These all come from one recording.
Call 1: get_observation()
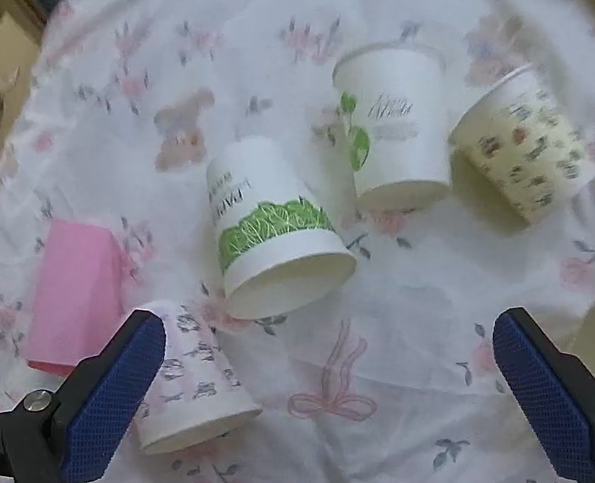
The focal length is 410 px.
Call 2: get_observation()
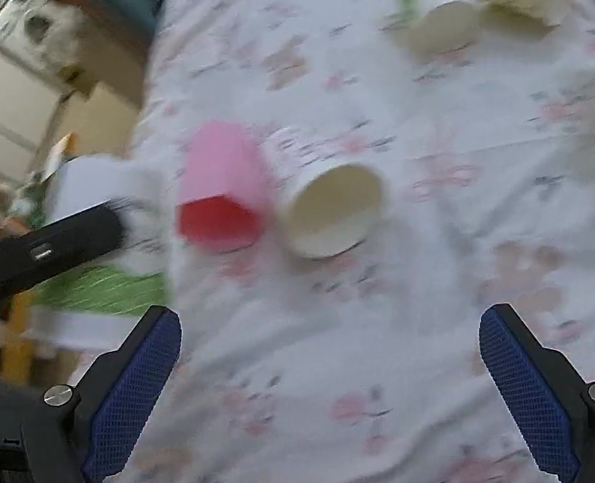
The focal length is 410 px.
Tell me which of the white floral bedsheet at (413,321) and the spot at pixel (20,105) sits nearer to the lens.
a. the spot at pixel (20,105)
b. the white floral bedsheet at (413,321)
b. the white floral bedsheet at (413,321)

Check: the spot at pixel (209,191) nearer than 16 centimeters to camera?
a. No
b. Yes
a. No

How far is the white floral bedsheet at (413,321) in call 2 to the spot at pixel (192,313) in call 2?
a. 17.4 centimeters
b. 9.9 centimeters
a. 17.4 centimeters

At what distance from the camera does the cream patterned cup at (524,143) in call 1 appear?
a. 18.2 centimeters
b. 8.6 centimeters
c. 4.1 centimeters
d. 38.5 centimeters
a. 18.2 centimeters

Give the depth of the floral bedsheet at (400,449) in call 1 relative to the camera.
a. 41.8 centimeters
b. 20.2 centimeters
b. 20.2 centimeters

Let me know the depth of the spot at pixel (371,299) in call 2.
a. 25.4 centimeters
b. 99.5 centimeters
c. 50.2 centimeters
a. 25.4 centimeters

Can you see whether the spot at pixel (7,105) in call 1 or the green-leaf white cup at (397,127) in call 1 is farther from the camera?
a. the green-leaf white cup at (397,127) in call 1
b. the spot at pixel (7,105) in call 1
b. the spot at pixel (7,105) in call 1

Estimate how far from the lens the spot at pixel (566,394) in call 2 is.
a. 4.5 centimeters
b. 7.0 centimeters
b. 7.0 centimeters

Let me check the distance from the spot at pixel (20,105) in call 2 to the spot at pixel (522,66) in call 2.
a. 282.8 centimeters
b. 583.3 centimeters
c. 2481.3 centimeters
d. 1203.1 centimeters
a. 282.8 centimeters

